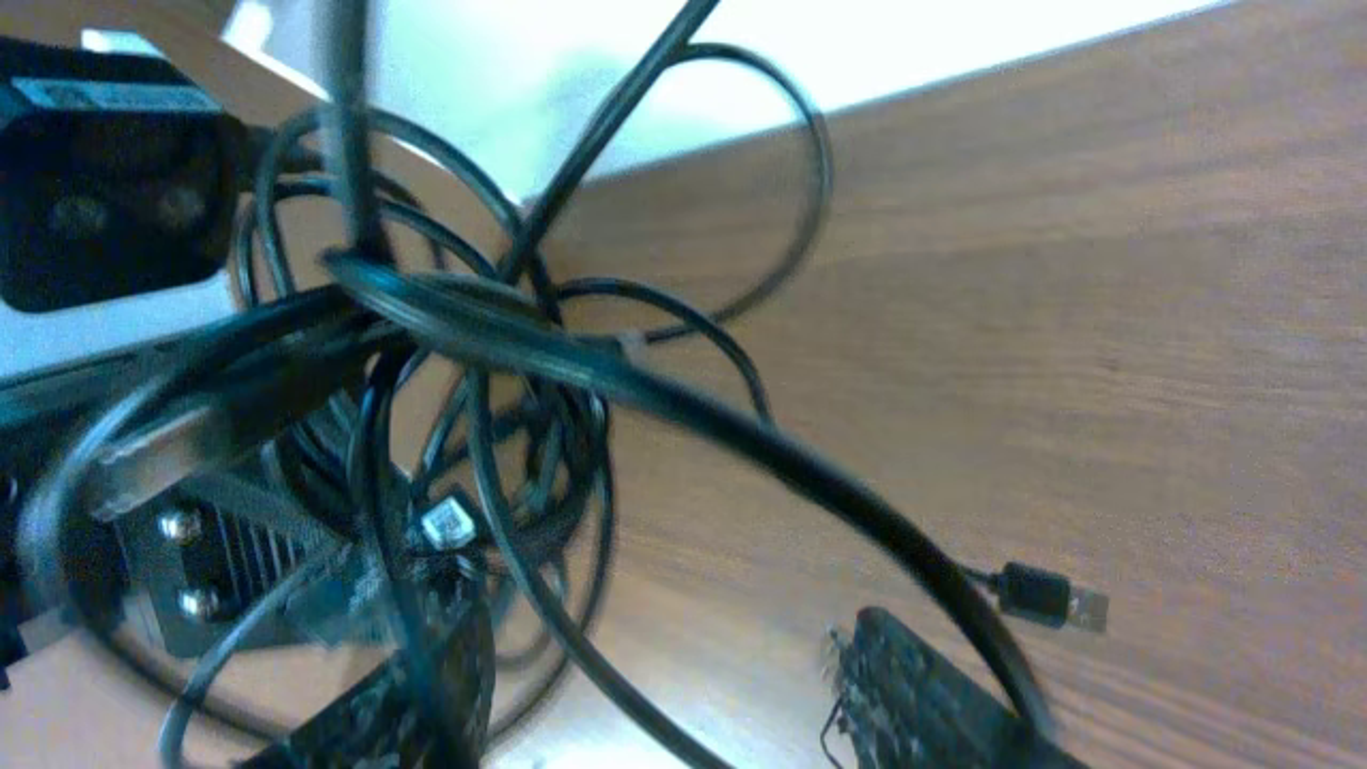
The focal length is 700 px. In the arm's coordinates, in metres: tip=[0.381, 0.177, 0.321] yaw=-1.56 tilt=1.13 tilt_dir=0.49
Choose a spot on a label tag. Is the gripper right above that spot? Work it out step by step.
Label tag: at (54, 95)
Where the gripper would land: (1200, 727)
Gap right in the picture: about -0.065 m
Gap up in the picture: about 0.085 m
Picture right, in the arm's axes = (cos(yaw), sin(yaw)) = (cos(-1.56), sin(-1.56)) = (0.011, -1.000)
Picture up, in the arm's axes = (-sin(yaw), cos(yaw)) = (1.000, 0.011)
Move = gap right * picture right + gap up * picture up = -0.065 * (0.011, -1.000) + 0.085 * (1.000, 0.011) = (0.084, 0.066) m
Target = tip + move = (0.381, 0.177) + (0.084, 0.066) = (0.465, 0.243) m
Length of the move = sqrt(0.084^2 + 0.066^2) = 0.107 m
Lined up (within 0.02 m)? 0.107 >= 0.02, so no
